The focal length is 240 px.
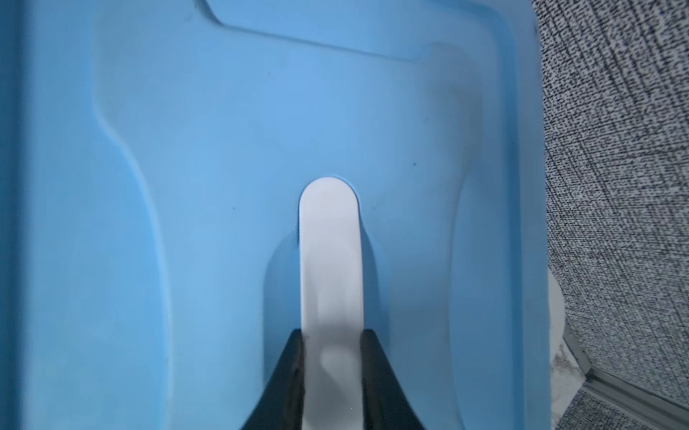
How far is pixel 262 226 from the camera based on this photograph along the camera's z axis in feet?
0.298

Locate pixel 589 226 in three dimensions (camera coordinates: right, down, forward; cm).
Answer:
(32.6, 2.4, 30.7)

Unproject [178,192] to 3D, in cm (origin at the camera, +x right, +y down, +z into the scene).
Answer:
(-5.4, -0.4, 8.3)

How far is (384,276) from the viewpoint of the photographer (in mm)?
103

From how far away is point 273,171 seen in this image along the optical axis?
9.3cm

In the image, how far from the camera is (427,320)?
0.354 ft

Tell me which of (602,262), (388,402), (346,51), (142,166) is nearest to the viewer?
(388,402)

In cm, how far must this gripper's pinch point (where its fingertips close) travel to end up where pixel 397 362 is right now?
3.2

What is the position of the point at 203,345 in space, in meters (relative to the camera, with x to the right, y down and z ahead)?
(-0.045, 0.045, 0.084)

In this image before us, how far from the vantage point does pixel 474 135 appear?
11.7 cm

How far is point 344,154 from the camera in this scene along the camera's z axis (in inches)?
3.96

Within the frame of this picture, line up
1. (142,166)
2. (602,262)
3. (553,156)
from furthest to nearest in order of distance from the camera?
(602,262)
(553,156)
(142,166)

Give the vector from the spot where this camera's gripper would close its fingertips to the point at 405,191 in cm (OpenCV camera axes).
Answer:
(3.3, -5.7, 1.3)

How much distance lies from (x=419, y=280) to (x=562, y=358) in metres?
0.486

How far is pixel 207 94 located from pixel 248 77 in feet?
0.052

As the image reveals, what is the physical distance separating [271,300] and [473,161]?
0.109 m

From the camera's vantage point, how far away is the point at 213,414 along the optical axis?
8.4cm

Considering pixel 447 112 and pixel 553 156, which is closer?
pixel 447 112

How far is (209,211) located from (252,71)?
51 mm

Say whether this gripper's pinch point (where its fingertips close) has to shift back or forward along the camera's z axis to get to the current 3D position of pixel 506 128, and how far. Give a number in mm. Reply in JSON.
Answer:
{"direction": "forward", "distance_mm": 27}

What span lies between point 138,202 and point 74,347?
4.5cm

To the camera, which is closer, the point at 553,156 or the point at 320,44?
the point at 320,44

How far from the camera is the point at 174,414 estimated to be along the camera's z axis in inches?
3.16

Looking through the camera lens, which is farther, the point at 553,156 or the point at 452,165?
the point at 553,156

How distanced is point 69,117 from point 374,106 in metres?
0.105

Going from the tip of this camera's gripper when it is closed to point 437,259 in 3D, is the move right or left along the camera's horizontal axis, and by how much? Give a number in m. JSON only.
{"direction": "right", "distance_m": 0.049}

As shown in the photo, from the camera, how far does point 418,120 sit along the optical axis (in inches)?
4.31
